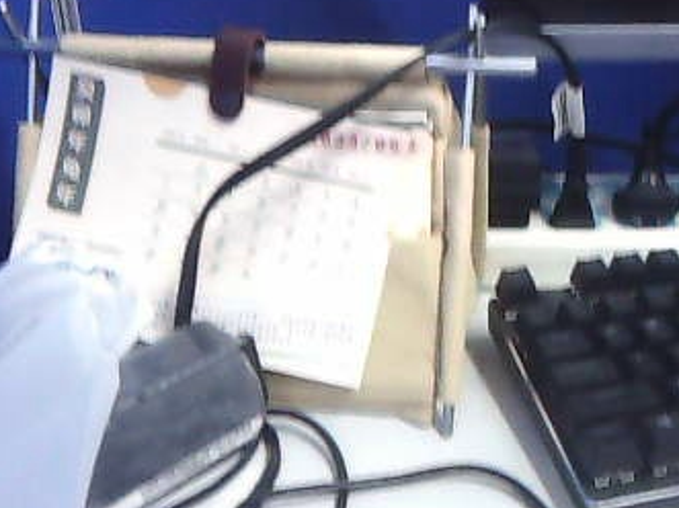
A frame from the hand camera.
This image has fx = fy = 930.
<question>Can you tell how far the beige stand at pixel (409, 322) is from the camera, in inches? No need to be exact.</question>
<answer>15 inches</answer>
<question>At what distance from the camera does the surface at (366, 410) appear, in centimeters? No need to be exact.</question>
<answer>39 centimeters</answer>
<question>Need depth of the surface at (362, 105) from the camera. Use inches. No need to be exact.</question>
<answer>15 inches</answer>
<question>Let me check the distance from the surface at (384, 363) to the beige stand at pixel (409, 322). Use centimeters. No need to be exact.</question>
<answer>2 centimeters</answer>
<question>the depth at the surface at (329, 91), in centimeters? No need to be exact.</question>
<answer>38 centimeters</answer>
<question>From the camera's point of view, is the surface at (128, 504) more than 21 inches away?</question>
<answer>no</answer>
